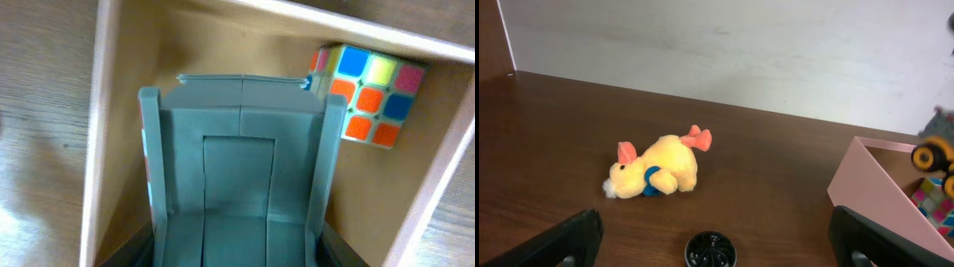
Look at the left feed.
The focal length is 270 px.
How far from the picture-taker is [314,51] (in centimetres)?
22.0

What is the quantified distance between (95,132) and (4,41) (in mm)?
165

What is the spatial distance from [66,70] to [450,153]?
10.93 inches

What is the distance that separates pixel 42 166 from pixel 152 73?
0.476 feet

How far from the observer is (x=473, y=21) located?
21.7 cm

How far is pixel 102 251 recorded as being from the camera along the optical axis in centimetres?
17.1

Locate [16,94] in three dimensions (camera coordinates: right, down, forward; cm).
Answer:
(-19.7, -3.5, 22.7)

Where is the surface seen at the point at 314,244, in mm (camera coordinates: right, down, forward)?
(22, 31, 76)

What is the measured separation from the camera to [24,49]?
8.53 inches

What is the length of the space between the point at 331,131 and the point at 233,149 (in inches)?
0.97

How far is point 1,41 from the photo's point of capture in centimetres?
21.5

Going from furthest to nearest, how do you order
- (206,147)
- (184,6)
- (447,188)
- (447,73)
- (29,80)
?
(447,188)
(29,80)
(184,6)
(447,73)
(206,147)

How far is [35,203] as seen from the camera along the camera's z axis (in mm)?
258

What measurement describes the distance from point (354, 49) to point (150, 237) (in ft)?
0.506

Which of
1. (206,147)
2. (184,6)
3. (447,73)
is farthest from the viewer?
(184,6)

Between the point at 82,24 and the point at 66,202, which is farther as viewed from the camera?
the point at 66,202

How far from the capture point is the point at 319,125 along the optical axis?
0.067m

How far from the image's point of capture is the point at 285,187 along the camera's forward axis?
7.5 cm

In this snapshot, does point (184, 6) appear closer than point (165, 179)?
No

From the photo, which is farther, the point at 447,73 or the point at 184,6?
the point at 184,6

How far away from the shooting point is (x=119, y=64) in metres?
0.140

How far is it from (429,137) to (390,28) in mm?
109

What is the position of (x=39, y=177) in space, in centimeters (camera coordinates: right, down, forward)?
(-19.3, 4.3, 25.0)
